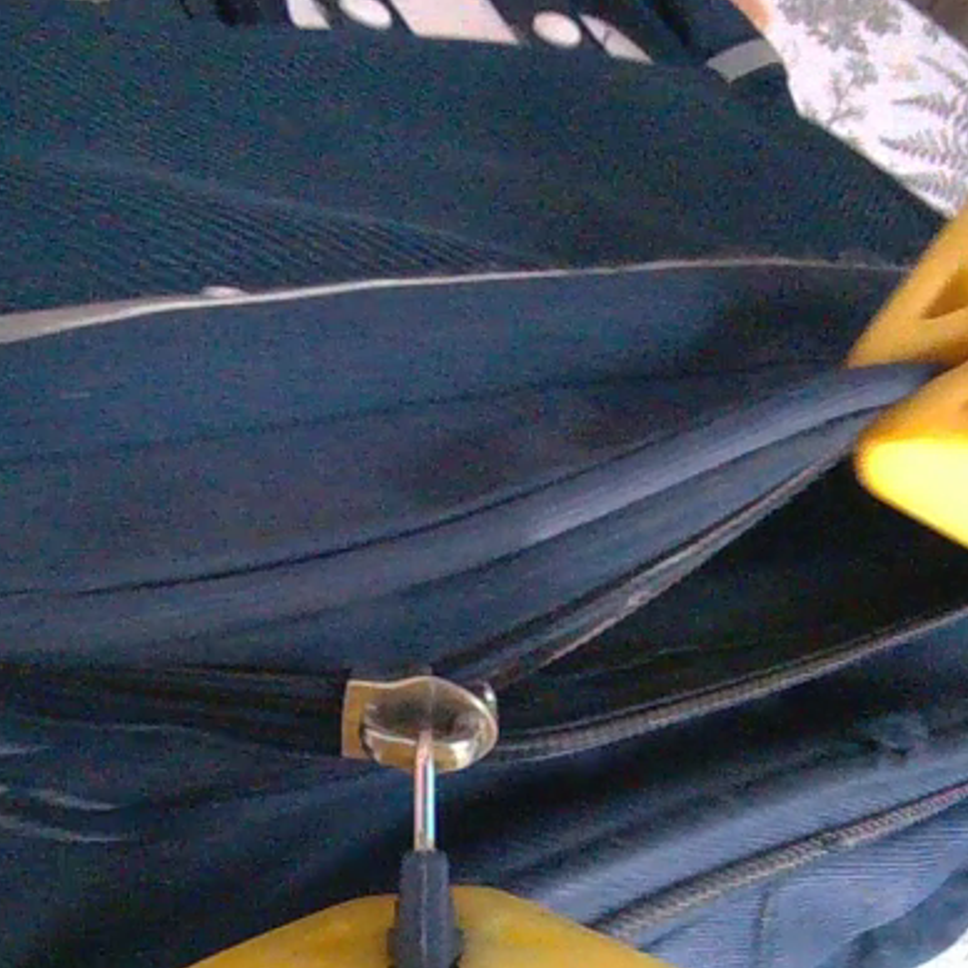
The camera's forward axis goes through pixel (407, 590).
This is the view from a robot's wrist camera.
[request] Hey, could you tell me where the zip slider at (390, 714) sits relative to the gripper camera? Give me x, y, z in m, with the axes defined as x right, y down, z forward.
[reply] (-0.001, 0.011, 0.083)
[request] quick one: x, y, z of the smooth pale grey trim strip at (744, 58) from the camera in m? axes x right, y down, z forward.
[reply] (0.114, -0.180, 0.325)
